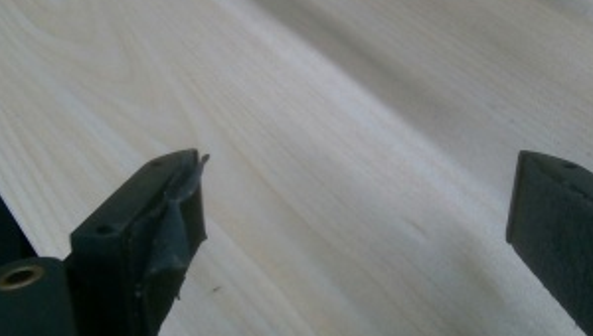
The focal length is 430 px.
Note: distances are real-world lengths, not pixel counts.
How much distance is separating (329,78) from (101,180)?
3.50 inches

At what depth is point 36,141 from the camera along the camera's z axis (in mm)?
168

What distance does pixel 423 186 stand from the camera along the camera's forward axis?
133 millimetres

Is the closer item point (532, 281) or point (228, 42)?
point (532, 281)

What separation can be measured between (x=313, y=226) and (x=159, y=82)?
83 millimetres

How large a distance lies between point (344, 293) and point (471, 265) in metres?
0.04

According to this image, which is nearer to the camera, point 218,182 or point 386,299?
point 386,299

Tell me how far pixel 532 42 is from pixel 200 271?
0.442 feet

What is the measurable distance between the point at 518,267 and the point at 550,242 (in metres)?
0.04

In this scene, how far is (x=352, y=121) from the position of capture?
145 millimetres

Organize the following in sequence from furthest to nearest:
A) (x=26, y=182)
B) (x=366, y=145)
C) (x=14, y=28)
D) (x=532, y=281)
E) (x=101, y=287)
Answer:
(x=14, y=28), (x=26, y=182), (x=366, y=145), (x=532, y=281), (x=101, y=287)

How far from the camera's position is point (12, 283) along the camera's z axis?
6.5cm

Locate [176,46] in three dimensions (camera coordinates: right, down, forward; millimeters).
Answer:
(-47, -48, 170)

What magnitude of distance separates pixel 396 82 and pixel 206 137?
0.228 ft

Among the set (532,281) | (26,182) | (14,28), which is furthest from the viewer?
(14,28)

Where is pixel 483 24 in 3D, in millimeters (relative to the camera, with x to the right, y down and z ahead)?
(67, -51, 148)

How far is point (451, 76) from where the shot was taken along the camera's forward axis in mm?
144

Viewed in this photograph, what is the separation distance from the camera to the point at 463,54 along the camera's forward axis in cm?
14.6

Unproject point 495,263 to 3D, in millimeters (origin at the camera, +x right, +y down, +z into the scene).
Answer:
(57, 28, 122)

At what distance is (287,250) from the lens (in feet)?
0.44

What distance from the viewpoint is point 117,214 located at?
71 millimetres

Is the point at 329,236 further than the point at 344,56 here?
No

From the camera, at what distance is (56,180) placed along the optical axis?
0.16m
